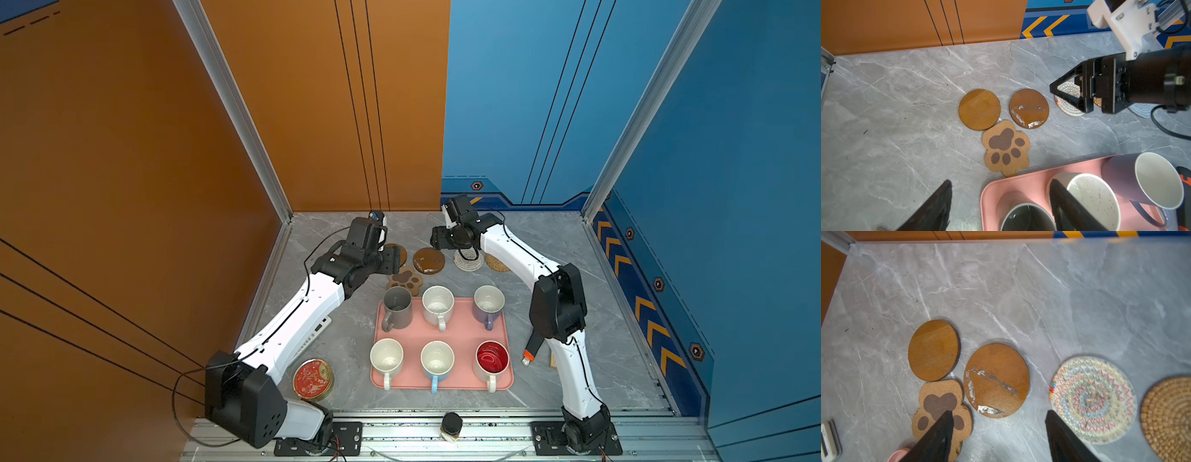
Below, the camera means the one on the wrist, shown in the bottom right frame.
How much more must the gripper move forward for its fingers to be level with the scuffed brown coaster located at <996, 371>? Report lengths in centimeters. 10.5
